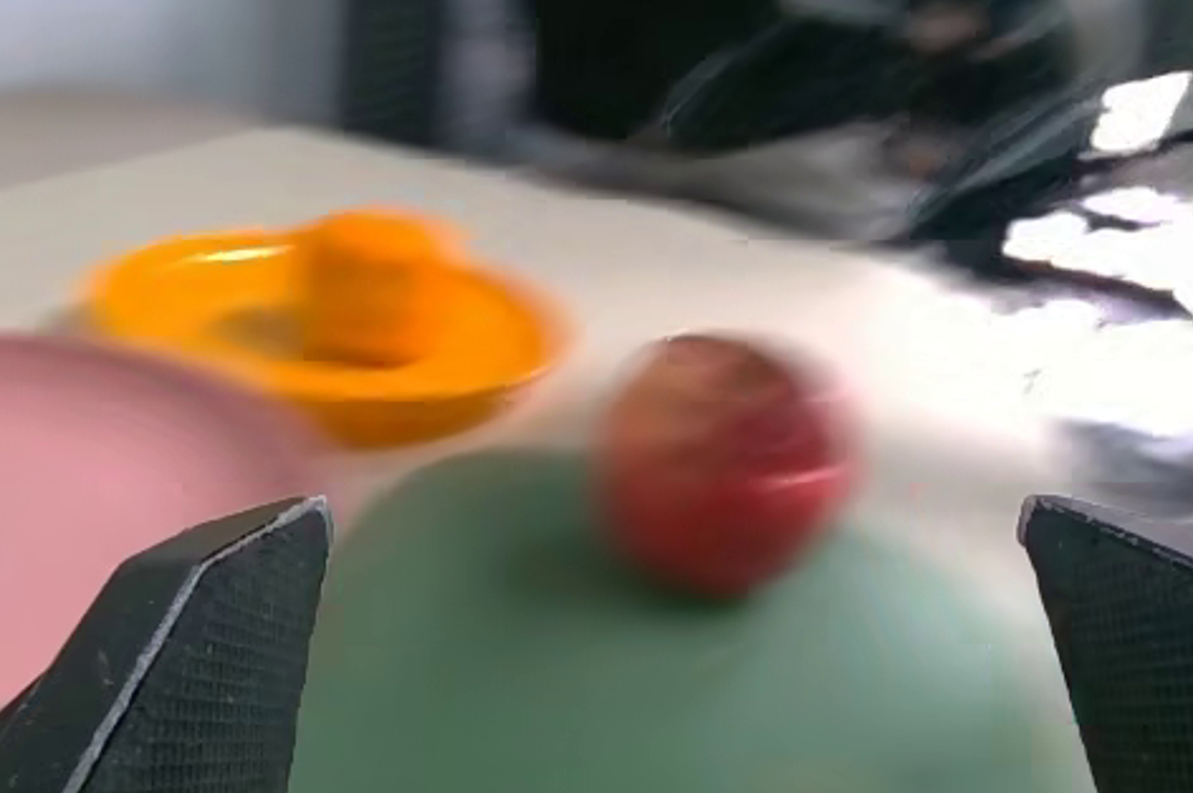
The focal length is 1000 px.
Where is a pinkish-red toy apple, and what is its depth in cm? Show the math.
Position in the image: (729, 448)
Opposite edges: (623, 392), (819, 532)
Span in pixels = sqrt((819 - 623)**2 + (532 - 392)**2) = 241 px
Actual span ~ 6.9 cm
Distance = focal length * actual span / span in pixels = 1000 * 6.9 / 241 = 28.6 cm
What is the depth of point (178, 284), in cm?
43.2
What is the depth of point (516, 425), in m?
0.393
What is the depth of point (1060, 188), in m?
0.233
